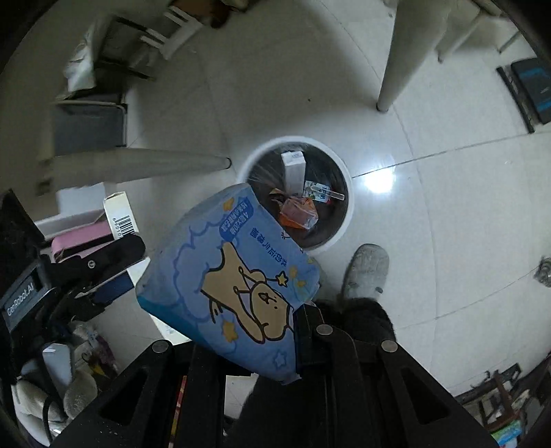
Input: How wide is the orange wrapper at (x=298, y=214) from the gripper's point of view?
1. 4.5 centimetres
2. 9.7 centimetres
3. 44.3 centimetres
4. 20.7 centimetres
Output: 2. 9.7 centimetres
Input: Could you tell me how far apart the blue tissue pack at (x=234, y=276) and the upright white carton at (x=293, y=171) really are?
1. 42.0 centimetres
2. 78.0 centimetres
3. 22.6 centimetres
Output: 1. 42.0 centimetres
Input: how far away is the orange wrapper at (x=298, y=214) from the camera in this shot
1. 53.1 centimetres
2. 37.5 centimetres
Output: 1. 53.1 centimetres
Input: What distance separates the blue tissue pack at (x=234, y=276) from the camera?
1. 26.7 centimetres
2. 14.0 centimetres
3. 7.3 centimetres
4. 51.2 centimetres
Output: 3. 7.3 centimetres
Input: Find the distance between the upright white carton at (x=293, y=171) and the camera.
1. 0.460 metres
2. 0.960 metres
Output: 1. 0.460 metres
